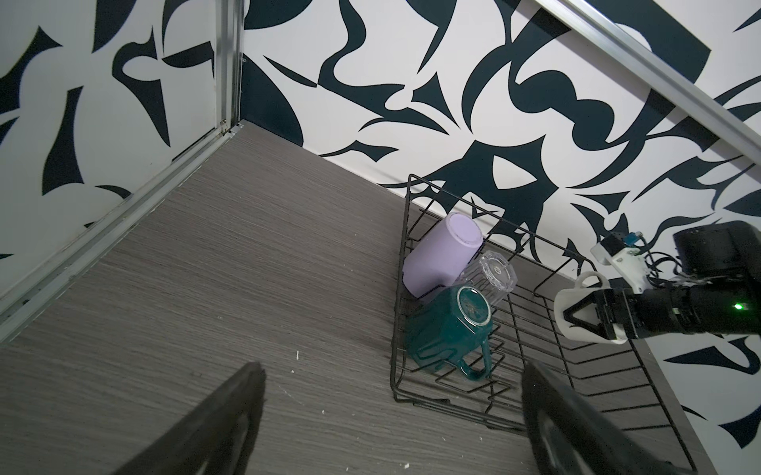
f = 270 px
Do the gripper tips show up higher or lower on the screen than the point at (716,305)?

Lower

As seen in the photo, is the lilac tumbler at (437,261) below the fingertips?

No

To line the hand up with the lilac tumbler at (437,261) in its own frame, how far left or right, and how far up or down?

Right: 2.9 inches / down: 5.0 inches

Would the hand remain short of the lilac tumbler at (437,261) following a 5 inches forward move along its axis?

Yes

